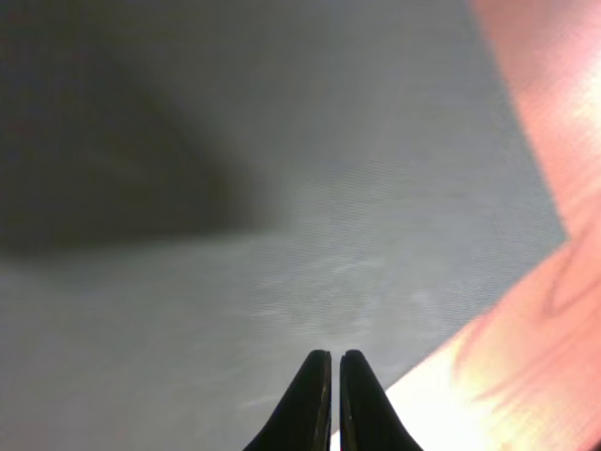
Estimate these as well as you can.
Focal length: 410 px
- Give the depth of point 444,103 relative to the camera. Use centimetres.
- I'd say 23.3 centimetres.
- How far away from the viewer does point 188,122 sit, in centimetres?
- 20.2 centimetres, roughly.
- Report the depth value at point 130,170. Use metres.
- 0.200 metres or so.
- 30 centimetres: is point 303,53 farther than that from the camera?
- nope
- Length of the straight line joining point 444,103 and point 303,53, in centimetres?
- ~8.8 centimetres
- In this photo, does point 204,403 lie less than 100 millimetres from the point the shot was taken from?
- nope
